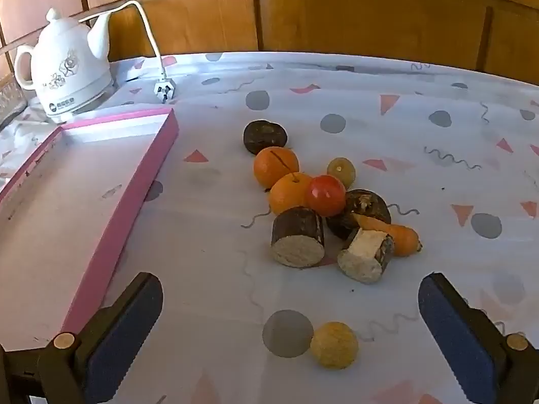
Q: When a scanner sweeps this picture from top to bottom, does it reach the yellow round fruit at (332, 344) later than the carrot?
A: yes
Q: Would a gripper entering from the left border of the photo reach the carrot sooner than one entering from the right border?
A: no
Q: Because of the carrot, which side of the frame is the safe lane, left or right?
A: left
